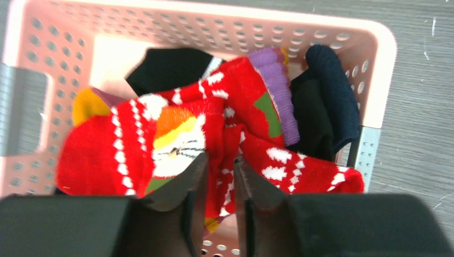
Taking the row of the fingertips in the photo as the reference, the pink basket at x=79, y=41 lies above it.
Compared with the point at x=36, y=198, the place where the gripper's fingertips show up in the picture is higher.
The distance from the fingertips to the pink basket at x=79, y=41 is 216 millimetres.
